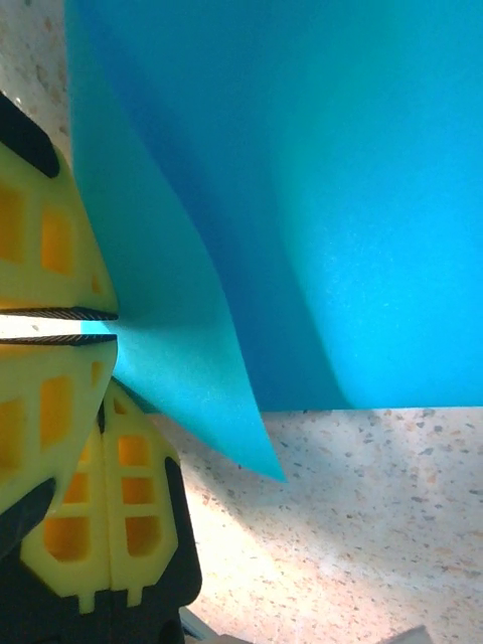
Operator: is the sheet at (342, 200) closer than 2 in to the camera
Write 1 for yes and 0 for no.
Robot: 0
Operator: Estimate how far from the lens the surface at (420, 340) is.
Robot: 3.1 in
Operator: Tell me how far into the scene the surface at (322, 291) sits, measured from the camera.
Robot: 3.1 in
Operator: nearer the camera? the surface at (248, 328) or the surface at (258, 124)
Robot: the surface at (258, 124)
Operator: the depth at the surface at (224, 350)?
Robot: 3.5 in
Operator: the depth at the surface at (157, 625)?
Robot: 3.6 in
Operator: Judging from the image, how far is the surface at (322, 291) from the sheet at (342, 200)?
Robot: 0.7 in
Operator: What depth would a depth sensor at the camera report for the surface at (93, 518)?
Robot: 3.8 in
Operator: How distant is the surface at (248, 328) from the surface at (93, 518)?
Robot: 2.4 in
